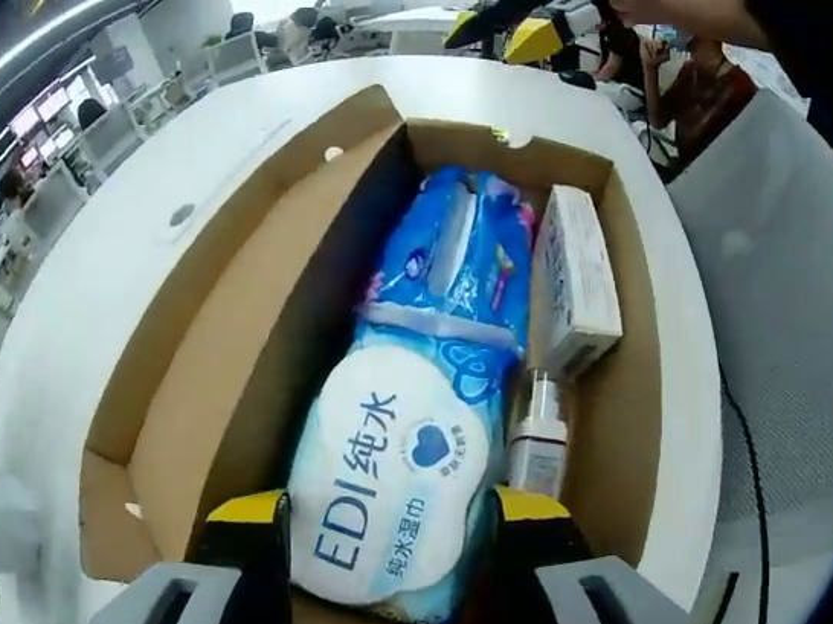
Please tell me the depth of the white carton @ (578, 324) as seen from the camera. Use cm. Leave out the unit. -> 13.3
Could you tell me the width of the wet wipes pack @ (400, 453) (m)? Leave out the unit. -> 0.076
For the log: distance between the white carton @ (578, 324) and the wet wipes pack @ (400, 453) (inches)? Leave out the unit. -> 4.0
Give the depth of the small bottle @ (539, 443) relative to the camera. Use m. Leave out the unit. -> 0.144
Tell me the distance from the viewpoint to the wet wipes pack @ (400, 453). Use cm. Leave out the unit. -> 12.0
